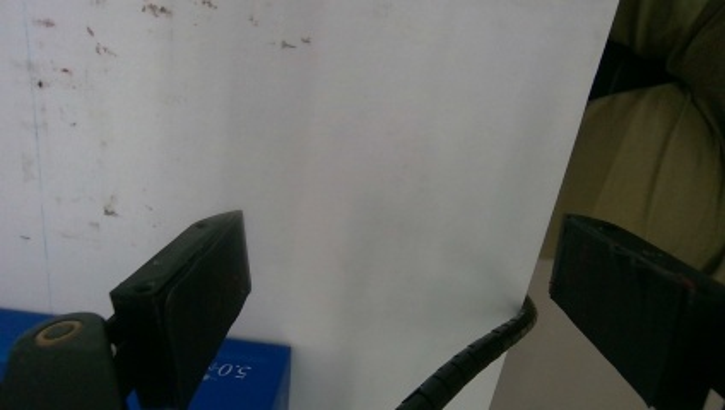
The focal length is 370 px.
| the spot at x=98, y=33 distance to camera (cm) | 19.3 |
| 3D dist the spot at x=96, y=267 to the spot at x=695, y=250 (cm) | 44.9 |
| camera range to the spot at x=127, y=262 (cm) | 22.8 |
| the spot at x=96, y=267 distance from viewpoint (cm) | 23.0 |
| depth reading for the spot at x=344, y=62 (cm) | 19.5 |
